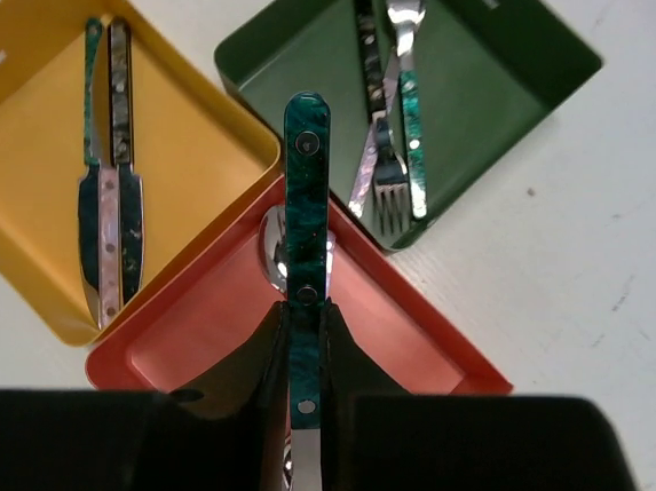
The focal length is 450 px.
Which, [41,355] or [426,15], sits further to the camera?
[426,15]

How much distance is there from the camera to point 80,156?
337 mm

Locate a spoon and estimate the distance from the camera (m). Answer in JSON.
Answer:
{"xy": [274, 250], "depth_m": 0.320}

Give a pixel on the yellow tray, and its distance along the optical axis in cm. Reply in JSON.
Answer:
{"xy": [29, 119], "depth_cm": 33.8}

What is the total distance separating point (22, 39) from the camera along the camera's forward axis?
31.1cm

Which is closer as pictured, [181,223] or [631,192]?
[181,223]

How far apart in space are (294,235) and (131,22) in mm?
300

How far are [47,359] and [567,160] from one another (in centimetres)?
42.8

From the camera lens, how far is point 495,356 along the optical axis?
34.1 cm

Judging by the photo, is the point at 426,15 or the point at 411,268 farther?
the point at 426,15

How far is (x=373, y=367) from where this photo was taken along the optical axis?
9.0 cm

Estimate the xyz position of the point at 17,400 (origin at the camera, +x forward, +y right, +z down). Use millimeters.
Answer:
(33, -24, 12)

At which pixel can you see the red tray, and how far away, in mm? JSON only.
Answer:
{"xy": [206, 325], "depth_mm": 327}

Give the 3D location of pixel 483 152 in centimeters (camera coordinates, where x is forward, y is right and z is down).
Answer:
(35.8, 12.3, -7.3)

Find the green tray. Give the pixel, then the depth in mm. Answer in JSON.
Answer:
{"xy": [498, 85], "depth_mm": 366}

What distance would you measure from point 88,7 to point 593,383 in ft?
1.564

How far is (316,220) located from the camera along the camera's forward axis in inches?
4.91

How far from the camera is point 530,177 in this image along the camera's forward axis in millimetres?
361

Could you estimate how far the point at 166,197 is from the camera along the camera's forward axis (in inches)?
13.27

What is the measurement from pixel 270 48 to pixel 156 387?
26.6 cm

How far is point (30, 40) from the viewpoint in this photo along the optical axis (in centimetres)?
31.6
